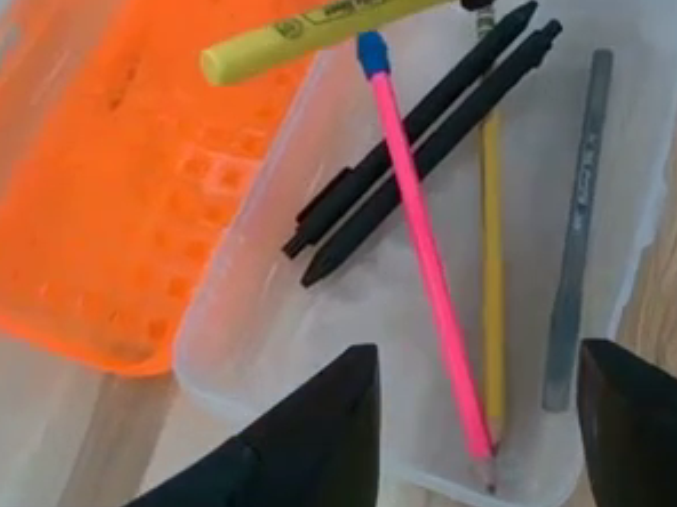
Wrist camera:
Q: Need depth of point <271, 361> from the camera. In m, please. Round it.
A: approximately 0.27 m
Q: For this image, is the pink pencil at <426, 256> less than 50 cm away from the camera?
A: yes
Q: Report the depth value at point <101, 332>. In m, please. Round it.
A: approximately 0.29 m
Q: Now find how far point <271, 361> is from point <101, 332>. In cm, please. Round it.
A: approximately 7 cm
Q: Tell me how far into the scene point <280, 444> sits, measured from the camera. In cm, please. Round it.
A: approximately 7 cm
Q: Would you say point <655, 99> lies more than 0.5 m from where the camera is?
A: no
